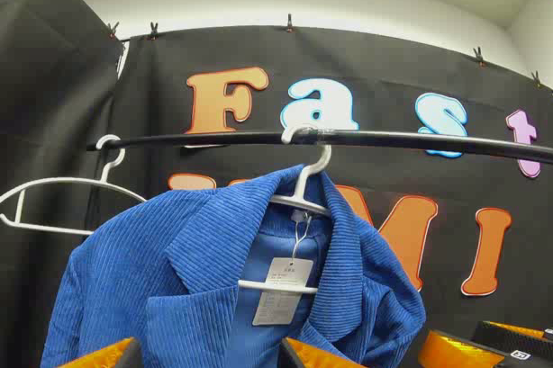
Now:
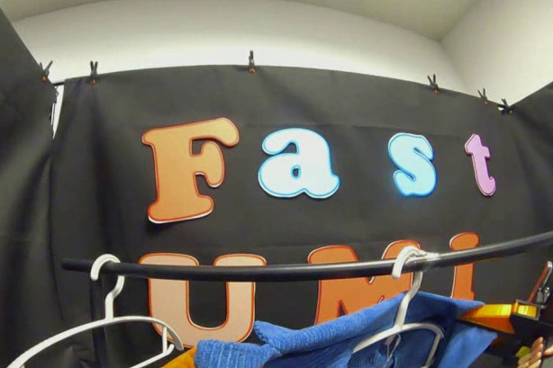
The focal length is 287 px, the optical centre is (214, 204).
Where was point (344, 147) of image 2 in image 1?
[368, 98]
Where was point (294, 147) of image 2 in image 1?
[317, 94]
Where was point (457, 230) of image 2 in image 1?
[488, 202]
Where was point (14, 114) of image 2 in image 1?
[83, 60]
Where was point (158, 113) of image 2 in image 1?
[203, 63]
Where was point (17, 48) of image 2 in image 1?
[85, 12]
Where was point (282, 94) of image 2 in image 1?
[314, 49]
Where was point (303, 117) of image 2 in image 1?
[330, 70]
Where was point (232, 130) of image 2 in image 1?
[263, 77]
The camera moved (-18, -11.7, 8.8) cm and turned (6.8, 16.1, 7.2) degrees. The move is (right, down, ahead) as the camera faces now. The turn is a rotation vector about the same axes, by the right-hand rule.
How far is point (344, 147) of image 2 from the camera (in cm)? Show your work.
Match in image 1: (368, 98)
Lens distortion: too large to triangulate
Depth ≈ 75.0 cm
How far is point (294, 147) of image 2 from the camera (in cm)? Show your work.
Match in image 1: (317, 94)
Lens distortion: too large to triangulate
Depth ≈ 74.8 cm
